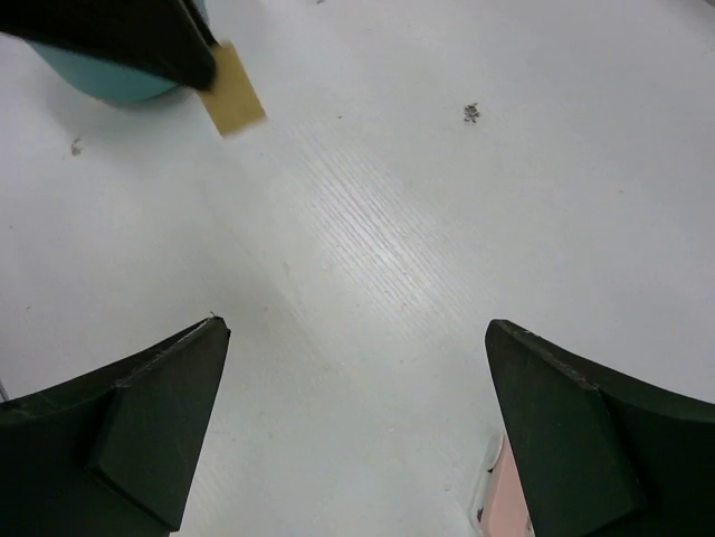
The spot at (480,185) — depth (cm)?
36.5 cm

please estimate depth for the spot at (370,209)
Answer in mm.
362 mm

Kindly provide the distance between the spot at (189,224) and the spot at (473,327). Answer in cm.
24.3 cm

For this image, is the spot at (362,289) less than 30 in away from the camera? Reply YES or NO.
YES

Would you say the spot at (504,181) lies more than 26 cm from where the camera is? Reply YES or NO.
YES

